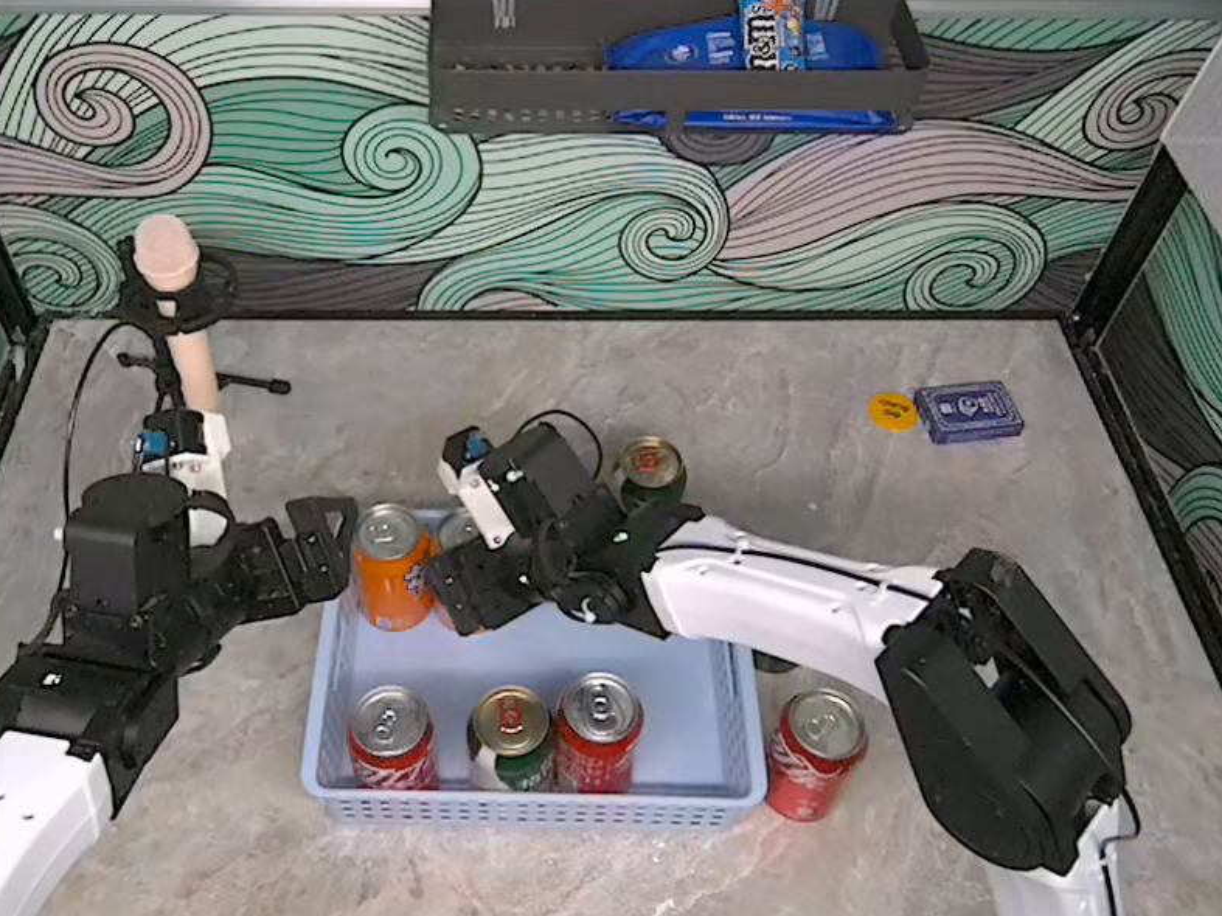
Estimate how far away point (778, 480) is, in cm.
110.1
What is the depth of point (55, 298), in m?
1.26
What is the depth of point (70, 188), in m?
1.17
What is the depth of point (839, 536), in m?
1.06
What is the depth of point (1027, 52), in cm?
103.2
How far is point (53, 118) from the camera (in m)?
1.09
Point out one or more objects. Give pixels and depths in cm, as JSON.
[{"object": "red cola can", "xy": [392, 730], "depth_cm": 80.9}, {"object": "blue playing card box", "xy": [980, 409], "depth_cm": 113.3}, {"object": "blue snack packet", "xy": [774, 25], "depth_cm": 91.9}]
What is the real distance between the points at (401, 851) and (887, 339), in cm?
74.1
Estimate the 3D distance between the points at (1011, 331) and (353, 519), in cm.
81.7
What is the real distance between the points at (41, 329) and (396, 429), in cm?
43.4
